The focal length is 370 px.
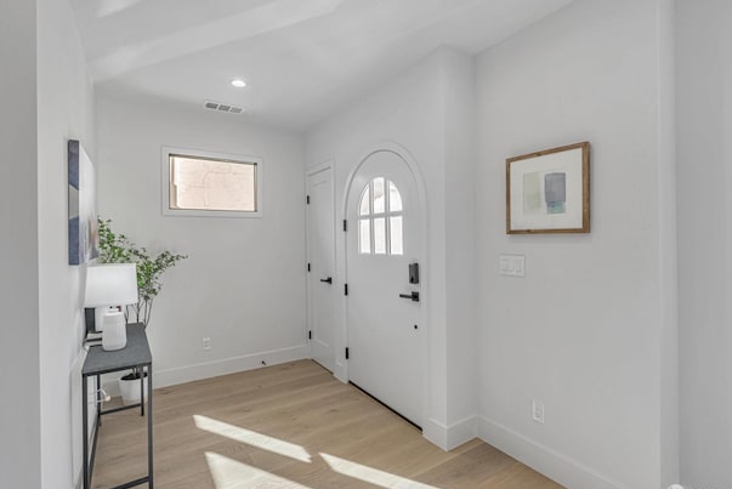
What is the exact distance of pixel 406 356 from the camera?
276 centimetres

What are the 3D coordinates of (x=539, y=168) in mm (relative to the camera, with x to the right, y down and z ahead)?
(966, -426, 2105)

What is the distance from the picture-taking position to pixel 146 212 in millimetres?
3341

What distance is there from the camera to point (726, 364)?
1609mm

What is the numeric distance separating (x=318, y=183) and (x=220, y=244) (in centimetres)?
118

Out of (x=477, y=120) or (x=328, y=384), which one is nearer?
(x=477, y=120)

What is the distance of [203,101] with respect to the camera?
3219 mm

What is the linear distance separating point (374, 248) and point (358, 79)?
1310 millimetres

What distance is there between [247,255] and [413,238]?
198 centimetres

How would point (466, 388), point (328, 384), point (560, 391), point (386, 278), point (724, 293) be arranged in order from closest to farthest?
point (724, 293), point (560, 391), point (466, 388), point (386, 278), point (328, 384)

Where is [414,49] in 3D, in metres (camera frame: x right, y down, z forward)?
(0.31, -1.24, 2.40)

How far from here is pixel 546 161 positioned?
6.79 ft

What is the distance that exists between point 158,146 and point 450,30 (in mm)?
2703

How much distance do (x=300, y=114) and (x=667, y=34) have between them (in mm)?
2748

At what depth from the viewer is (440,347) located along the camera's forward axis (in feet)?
7.98

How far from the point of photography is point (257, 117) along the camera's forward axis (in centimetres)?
363

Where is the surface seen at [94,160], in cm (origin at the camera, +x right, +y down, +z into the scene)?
(-214, -66, 290)

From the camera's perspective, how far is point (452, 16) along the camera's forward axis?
6.77 ft

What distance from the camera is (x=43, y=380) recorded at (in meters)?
1.22

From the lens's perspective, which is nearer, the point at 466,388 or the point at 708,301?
the point at 708,301

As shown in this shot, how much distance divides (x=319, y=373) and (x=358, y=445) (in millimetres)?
1404

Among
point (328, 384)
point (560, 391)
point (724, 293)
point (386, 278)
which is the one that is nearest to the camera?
point (724, 293)

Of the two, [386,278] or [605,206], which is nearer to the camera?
[605,206]
